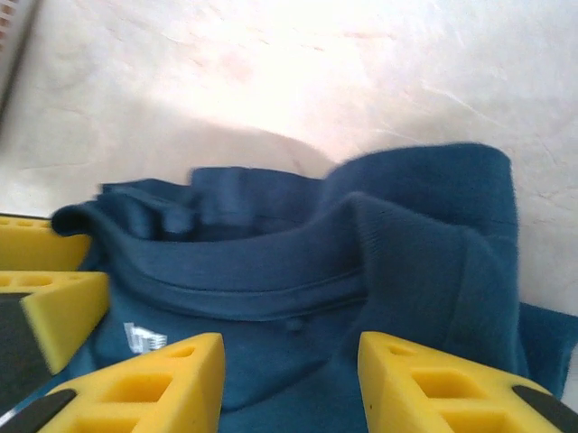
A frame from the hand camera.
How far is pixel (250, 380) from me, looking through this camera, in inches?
Around 4.5 inches.
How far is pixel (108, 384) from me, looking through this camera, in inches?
Around 2.6 inches.
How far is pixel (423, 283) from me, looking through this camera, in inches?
Around 3.5 inches.
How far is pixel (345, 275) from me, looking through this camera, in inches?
Around 4.2 inches.
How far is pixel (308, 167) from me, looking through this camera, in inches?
Around 5.9 inches.
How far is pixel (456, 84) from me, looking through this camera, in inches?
Around 4.7 inches.
